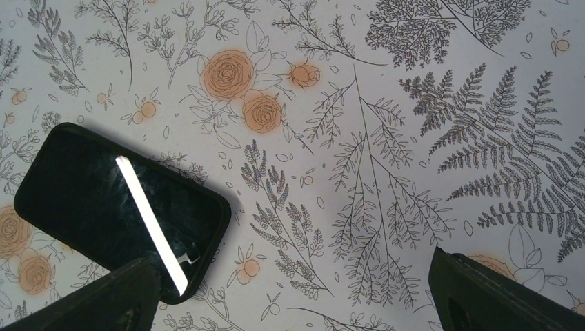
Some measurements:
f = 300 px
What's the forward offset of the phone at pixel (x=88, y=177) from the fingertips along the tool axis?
10.8 centimeters
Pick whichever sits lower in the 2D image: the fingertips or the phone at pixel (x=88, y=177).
the fingertips
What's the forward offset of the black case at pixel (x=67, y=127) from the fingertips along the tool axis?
13.0 centimeters
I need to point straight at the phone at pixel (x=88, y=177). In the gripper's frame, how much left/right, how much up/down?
left 14.9 centimeters; down 2.3 centimeters
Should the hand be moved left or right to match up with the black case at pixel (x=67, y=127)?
left
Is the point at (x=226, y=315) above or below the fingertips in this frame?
below
